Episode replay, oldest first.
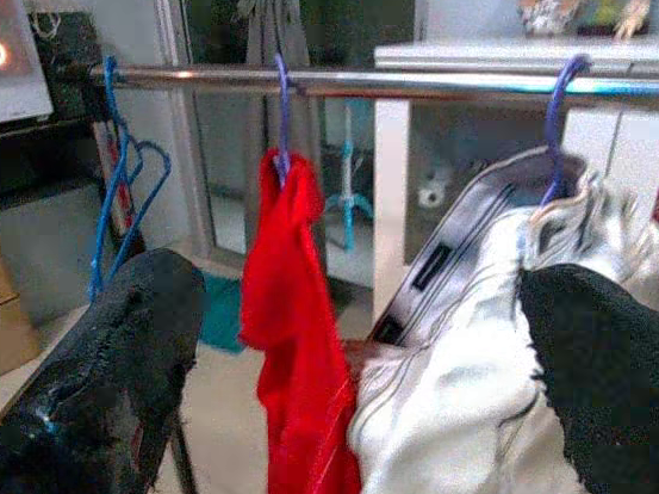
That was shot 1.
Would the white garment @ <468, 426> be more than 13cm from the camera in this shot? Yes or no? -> Yes
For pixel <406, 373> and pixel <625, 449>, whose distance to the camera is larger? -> Pixel <406, 373>
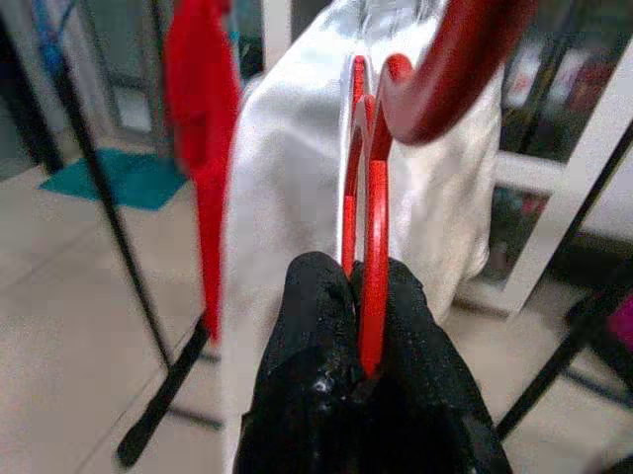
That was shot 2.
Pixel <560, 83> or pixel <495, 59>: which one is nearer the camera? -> Pixel <495, 59>
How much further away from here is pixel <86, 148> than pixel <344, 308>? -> Approximately 49.2cm
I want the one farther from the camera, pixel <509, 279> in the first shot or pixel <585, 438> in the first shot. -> Pixel <509, 279> in the first shot
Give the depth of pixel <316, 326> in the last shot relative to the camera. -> Approximately 6.4cm
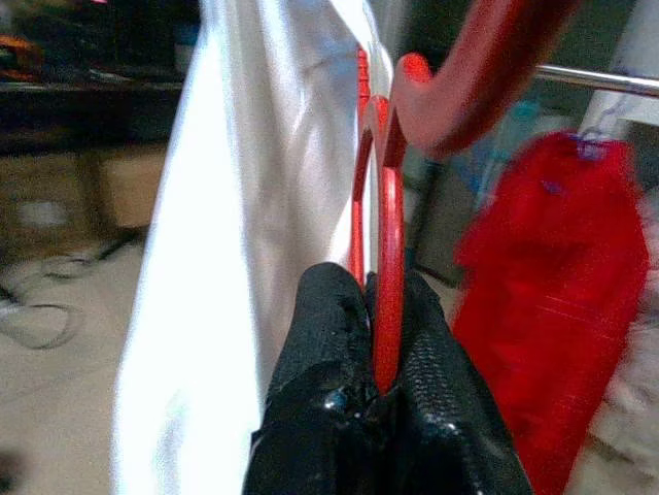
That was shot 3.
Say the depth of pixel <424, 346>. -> Approximately 6.5cm
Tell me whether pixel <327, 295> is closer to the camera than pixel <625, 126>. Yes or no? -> Yes
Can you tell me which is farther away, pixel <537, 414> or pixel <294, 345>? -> Pixel <537, 414>
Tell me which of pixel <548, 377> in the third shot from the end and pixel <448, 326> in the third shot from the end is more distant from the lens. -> Pixel <448, 326> in the third shot from the end
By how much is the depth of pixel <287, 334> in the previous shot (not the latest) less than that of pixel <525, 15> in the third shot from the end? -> 85.4cm
